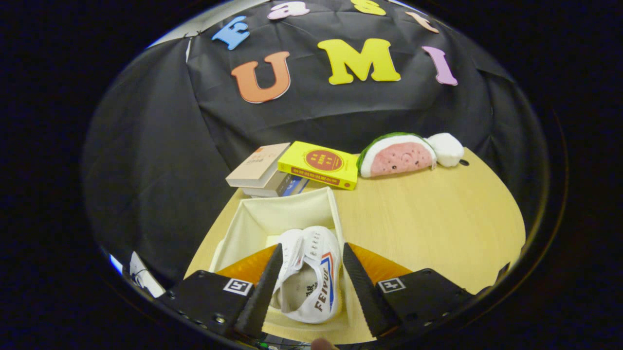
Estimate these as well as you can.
The yellow book — how long is it, in m? Answer in JSON. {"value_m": 0.252}
Could you work out the distance between the pale wooden bench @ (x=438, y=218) and the yellow book @ (x=319, y=164), in m? Answer in JSON. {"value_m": 0.401}
Who's closer to the camera, the pale wooden bench or the yellow book? Answer in JSON. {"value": "pale wooden bench"}
which of the cream fabric storage box and the plush watermelon slice does the camera see from farther away
Answer in JSON. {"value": "plush watermelon slice"}
